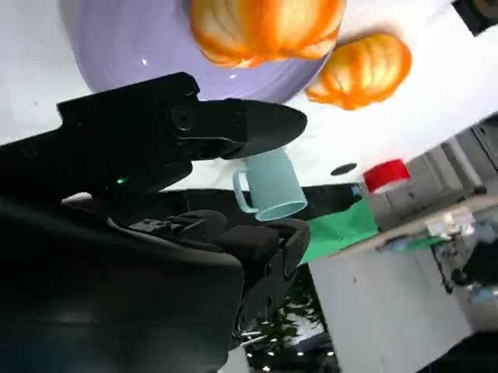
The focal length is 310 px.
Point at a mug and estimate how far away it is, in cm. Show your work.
Location: (268, 186)
Edge pixels: (236, 198), (296, 175)
Size in pixels = √((296 - 236)² + (198 - 175)²) = 64 px
Physical size ≈ 9.5 cm
Depth = focal length × physical size / size in pixels = 310 × 9.5 / 64 = 46.0 cm
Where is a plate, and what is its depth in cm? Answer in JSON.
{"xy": [132, 54], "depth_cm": 23.7}
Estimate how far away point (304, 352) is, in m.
4.40
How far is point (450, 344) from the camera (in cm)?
243.4
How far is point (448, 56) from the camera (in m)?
0.36
